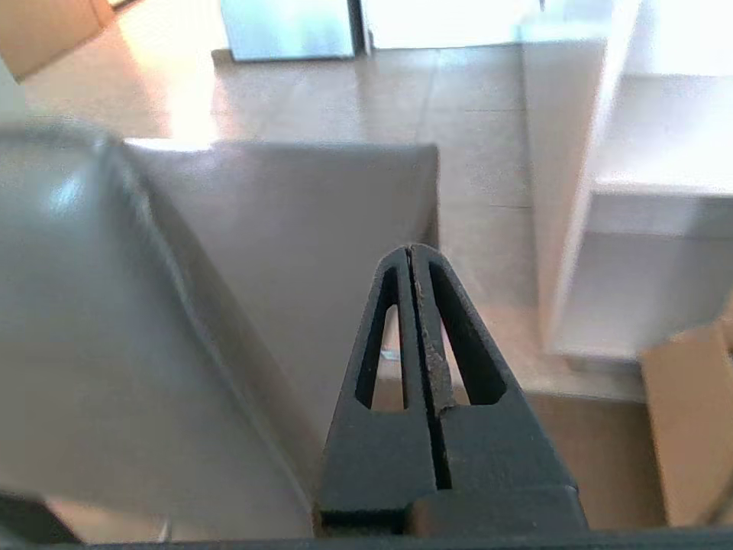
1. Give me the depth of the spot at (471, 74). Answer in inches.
approximately 80.4 inches
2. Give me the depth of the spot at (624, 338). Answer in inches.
approximately 34.0 inches
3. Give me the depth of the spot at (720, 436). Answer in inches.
approximately 24.3 inches
